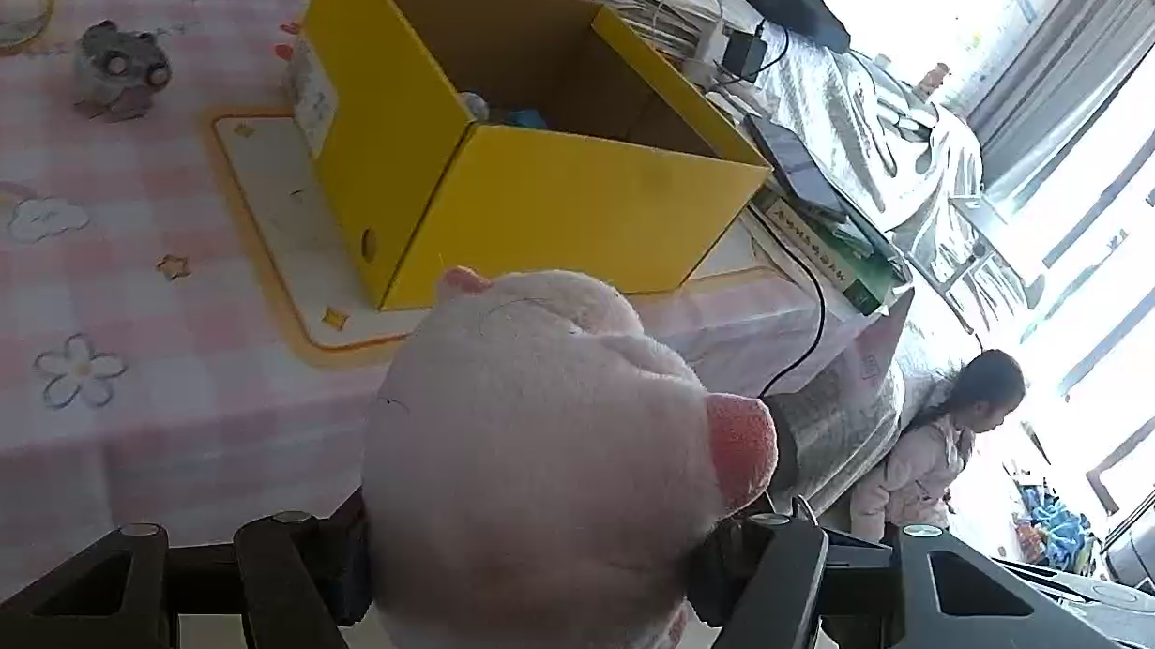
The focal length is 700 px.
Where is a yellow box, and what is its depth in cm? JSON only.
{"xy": [517, 167], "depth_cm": 31.4}
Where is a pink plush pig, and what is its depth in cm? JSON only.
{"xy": [545, 448], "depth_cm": 10.3}
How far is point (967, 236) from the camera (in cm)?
214.2
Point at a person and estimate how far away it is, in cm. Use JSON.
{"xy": [949, 439], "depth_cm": 142.5}
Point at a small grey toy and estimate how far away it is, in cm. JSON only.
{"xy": [118, 64], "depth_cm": 32.2}
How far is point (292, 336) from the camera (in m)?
0.317
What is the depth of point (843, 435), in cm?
98.3
